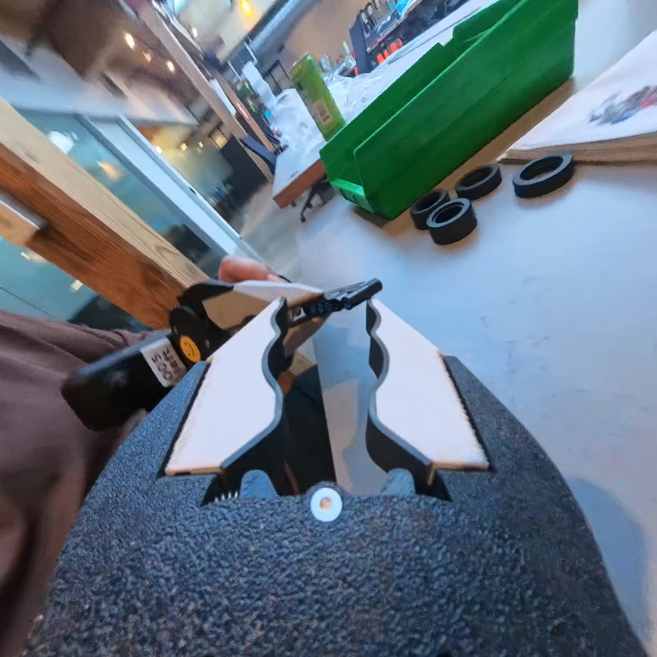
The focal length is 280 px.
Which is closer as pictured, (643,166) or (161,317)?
(643,166)

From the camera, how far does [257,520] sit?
0.05 meters

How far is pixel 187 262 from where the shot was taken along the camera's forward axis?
0.87 metres

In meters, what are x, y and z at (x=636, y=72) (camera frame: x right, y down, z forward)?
(0.282, -0.235, 0.252)

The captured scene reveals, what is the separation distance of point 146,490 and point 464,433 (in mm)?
74

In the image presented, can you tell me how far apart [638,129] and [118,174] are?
4688mm

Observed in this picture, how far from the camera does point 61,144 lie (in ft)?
9.55

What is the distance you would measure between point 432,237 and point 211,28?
7331mm

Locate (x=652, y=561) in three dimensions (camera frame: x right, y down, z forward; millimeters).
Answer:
(114, 82, 97)

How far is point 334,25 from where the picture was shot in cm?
494.6

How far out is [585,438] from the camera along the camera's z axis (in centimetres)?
12.7

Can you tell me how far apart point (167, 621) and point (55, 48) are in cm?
627.3

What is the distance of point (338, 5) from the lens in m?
4.79

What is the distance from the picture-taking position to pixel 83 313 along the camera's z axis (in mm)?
2534

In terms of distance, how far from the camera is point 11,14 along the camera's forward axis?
10.094ft

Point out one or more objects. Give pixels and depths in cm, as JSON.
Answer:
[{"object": "beam", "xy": [346, 298], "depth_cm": 14.4}, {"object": "open instruction book", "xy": [604, 113], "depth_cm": 23.7}, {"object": "green bin", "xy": [444, 124], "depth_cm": 32.4}, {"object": "green can", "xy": [316, 96], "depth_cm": 57.3}]

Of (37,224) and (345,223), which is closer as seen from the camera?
(345,223)

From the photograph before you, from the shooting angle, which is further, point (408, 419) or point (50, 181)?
point (50, 181)
